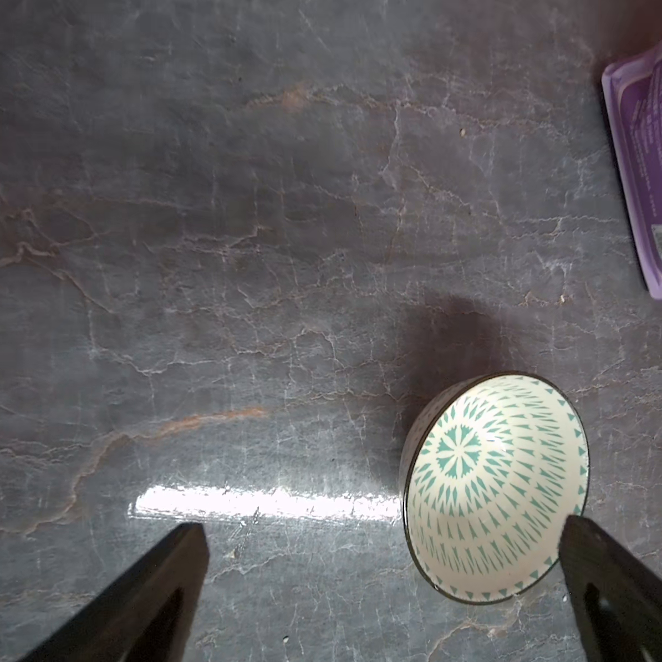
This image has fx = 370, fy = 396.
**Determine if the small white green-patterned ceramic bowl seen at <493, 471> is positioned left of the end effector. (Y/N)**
N

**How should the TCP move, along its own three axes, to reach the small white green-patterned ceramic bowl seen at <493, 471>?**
right: 7.3 centimetres / down: 10.4 centimetres / forward: 11.9 centimetres

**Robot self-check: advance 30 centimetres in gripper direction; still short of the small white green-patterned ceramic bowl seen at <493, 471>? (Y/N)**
N

